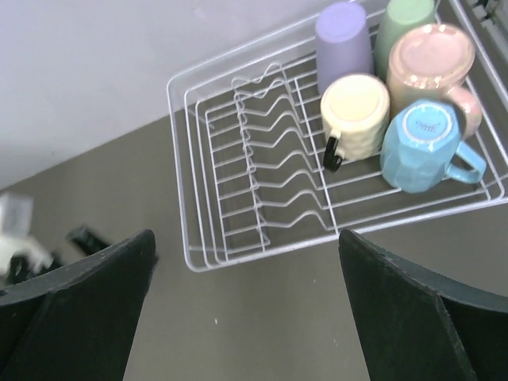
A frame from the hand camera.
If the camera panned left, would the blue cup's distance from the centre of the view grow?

yes

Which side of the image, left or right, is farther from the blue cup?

left

